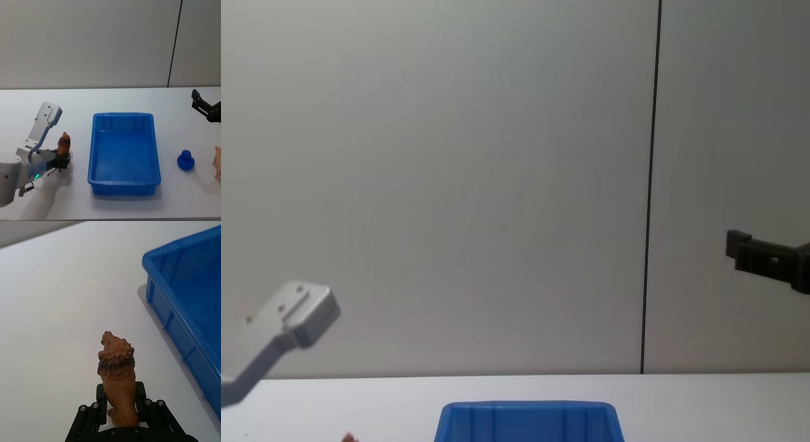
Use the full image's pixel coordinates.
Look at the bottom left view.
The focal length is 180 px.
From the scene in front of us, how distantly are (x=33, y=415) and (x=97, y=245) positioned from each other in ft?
0.89

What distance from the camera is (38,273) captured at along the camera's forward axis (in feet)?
0.93

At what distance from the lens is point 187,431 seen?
19.7 centimetres

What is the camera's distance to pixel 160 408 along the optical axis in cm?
14.5

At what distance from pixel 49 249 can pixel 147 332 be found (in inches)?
8.50

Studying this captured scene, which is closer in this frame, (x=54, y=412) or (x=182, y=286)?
(x=54, y=412)

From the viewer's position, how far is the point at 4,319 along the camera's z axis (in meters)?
0.25

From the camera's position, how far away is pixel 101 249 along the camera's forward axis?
304 millimetres

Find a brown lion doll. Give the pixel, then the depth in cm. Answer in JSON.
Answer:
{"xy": [116, 370], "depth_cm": 15.0}

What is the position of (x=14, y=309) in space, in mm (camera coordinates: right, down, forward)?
(-135, -32, 257)

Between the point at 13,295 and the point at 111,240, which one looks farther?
the point at 111,240

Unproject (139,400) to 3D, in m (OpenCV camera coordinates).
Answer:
(0.025, 0.059, 0.155)

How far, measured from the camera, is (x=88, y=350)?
23.4 cm

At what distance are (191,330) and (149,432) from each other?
8.9 cm

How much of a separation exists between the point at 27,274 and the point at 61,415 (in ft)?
0.70

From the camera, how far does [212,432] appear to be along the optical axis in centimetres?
19.5

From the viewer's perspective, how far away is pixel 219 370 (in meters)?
0.14

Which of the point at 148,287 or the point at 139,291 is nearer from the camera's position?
the point at 148,287
